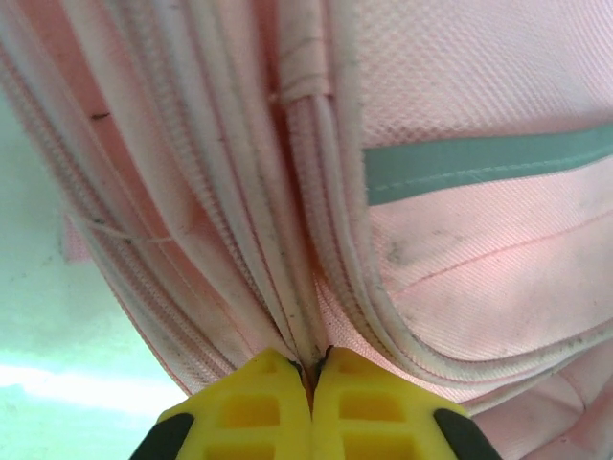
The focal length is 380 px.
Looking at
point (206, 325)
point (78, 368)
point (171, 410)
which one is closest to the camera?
point (171, 410)

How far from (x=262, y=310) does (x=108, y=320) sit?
0.067 metres

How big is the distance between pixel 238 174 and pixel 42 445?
0.383ft

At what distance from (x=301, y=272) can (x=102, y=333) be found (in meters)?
0.083

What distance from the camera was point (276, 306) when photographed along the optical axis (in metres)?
0.083

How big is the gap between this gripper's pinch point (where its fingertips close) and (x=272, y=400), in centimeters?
2.5

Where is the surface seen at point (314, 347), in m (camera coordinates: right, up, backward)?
(0.002, -0.027, -0.088)

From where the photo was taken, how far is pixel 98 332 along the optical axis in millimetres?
123

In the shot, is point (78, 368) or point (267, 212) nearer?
point (267, 212)

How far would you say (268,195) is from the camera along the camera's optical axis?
2.99 inches

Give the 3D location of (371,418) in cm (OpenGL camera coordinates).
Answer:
(1.2, -3.5, -7.0)

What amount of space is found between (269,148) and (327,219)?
0.77 inches

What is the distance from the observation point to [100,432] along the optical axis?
5.05 inches

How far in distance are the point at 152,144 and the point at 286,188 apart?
1.16 inches

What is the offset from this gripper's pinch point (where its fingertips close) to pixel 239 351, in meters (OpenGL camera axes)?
(-0.019, 0.002, -0.007)

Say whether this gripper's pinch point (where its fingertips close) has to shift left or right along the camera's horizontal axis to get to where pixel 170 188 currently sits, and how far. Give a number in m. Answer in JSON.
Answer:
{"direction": "left", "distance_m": 0.031}

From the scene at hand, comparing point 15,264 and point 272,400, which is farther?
point 15,264

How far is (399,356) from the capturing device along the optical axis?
101 mm

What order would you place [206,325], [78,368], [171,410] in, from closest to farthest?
[171,410] < [206,325] < [78,368]

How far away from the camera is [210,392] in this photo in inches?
2.72

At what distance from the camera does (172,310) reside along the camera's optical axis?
9.4cm

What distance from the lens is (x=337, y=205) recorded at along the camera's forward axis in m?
0.080

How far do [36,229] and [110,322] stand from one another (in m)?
0.037

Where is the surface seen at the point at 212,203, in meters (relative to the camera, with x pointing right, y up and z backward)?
(-0.019, 0.005, -0.077)

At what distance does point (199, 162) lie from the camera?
0.075 meters

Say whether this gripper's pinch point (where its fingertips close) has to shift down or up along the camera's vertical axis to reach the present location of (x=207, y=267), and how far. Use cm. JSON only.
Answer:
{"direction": "up", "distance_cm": 2.6}

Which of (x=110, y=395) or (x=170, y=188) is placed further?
(x=110, y=395)
